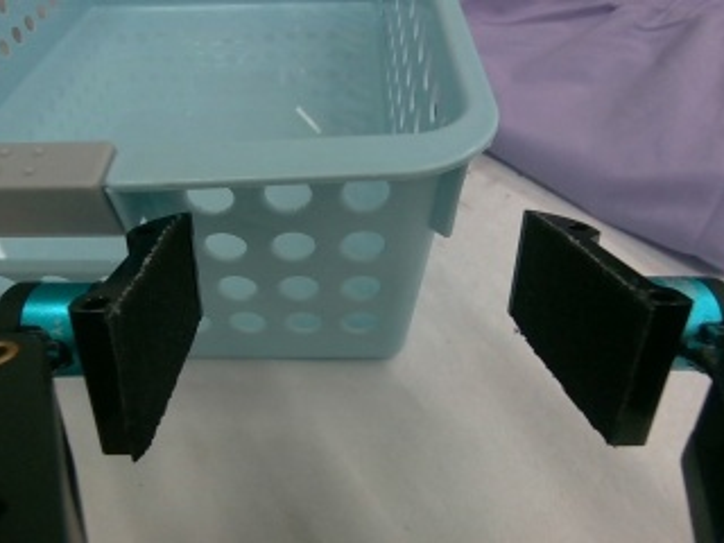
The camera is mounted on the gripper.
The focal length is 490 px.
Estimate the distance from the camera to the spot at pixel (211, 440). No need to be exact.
about 0.13 m
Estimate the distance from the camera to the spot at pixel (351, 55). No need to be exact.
about 0.27 m
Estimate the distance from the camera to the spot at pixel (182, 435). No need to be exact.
about 0.13 m
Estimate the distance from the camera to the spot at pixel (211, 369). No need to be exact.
about 0.14 m
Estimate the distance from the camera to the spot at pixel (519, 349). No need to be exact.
about 0.15 m
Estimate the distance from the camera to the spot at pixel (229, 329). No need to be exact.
about 0.13 m
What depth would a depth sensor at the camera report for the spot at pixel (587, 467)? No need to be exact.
about 0.13 m
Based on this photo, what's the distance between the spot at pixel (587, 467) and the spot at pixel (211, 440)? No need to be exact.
about 0.10 m
